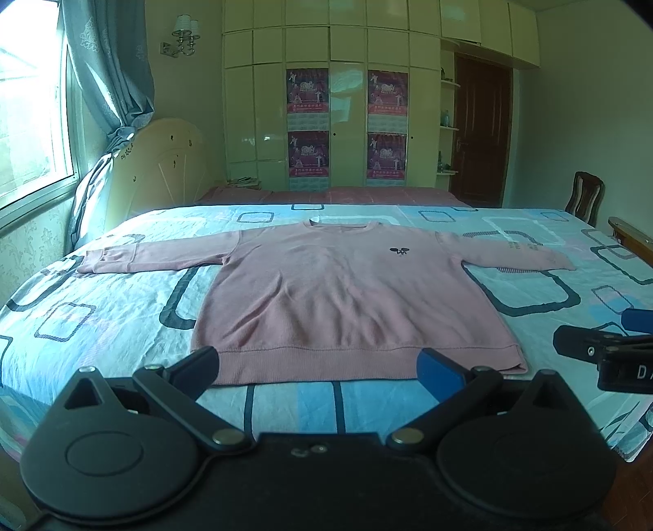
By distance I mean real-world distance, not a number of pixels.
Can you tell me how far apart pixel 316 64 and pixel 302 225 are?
7.808ft

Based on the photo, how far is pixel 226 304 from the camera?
0.48 m

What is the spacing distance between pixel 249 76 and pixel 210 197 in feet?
4.39

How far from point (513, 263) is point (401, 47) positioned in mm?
2717

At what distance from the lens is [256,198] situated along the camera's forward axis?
2.19 metres

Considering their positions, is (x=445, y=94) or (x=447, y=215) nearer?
(x=447, y=215)

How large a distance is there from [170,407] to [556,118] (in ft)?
12.41

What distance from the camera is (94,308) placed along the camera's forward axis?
44.2 cm

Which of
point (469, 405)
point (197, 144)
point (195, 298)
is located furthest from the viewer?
point (197, 144)

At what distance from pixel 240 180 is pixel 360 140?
1229mm

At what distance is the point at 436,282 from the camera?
0.56m

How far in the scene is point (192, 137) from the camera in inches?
72.26

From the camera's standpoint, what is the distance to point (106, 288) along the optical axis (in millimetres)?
504

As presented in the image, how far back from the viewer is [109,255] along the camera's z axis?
62.4 centimetres

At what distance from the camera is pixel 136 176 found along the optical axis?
1.22 metres

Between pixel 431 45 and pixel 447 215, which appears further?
pixel 431 45

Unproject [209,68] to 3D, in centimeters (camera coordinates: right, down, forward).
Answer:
(-94.3, -178.6, 202.8)

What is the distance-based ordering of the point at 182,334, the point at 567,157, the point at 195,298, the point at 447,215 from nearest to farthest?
the point at 182,334 < the point at 195,298 < the point at 447,215 < the point at 567,157

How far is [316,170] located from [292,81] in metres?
0.93

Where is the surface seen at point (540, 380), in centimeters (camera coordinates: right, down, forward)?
(7.1, 3.4, 7.5)

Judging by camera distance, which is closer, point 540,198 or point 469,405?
point 469,405

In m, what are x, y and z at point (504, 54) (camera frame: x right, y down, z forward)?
(2.015, -2.432, 2.167)

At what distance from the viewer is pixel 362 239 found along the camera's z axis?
2.431 feet
